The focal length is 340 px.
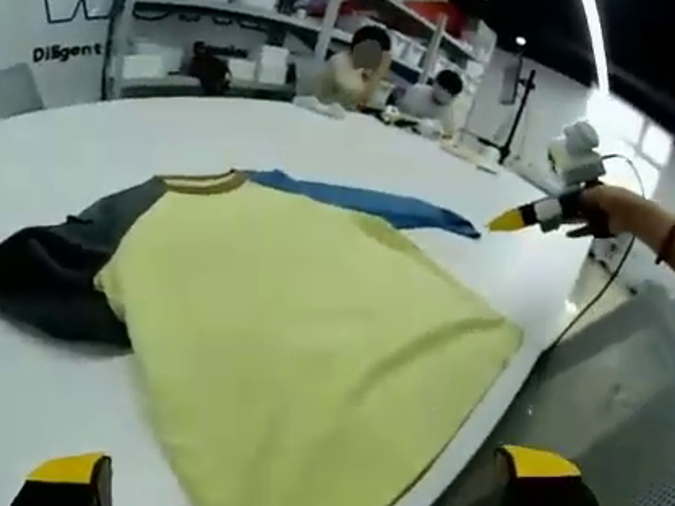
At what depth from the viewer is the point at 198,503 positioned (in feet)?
0.43

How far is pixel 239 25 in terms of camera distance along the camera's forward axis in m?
2.42

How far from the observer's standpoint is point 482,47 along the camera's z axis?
4.07 metres

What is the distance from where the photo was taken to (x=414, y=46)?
3169mm

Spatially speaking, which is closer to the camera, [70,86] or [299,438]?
[299,438]

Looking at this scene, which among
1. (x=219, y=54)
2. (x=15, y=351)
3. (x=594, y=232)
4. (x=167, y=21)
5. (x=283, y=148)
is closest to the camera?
(x=15, y=351)

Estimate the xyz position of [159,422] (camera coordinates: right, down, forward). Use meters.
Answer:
(-0.101, 0.095, 0.161)

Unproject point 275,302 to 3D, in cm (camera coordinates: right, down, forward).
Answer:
(-5.1, 4.0, 27.8)

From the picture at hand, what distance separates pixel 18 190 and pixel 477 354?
597mm

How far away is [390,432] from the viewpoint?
0.20m

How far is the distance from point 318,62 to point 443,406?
2.77 meters

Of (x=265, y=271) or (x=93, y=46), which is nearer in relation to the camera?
(x=265, y=271)

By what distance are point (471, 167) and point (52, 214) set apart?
52.82 inches

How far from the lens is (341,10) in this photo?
282.0cm

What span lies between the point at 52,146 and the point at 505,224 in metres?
0.76

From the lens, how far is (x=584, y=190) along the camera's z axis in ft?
1.12

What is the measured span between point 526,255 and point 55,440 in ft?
2.40

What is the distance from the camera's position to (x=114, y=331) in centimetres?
20.1

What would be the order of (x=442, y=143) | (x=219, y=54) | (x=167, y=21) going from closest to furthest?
1. (x=442, y=143)
2. (x=167, y=21)
3. (x=219, y=54)

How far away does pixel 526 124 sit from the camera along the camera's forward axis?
176.74 inches

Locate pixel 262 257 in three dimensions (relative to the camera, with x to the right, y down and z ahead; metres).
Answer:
(-0.072, 0.003, 0.327)

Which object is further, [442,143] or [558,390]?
[442,143]

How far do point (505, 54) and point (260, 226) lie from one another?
5.90 m
